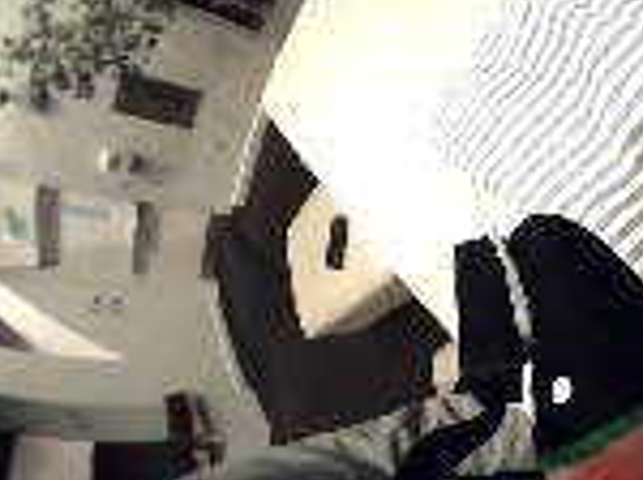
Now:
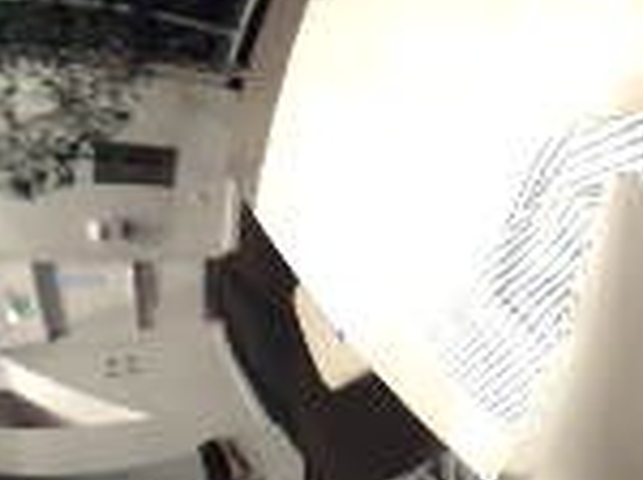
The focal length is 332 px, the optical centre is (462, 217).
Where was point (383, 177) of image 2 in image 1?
out of view
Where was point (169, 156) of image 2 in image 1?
[193, 97]
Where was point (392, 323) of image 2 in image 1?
[381, 136]
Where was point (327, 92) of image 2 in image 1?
out of view
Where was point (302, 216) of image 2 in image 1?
[307, 72]
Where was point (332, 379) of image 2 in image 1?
[308, 320]
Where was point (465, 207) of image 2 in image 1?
out of view
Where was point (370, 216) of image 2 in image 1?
[383, 30]
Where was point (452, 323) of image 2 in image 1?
[461, 89]
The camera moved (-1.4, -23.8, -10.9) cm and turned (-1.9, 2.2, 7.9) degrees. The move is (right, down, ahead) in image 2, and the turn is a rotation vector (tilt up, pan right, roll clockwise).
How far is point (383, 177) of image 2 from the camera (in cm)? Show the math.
In image 1: out of view, so can't triangulate
Depth ≈ 47.1 cm
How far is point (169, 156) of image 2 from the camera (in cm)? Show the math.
In image 1: (193, 97)
Lens distortion: too large to triangulate
Depth ≈ 221.7 cm
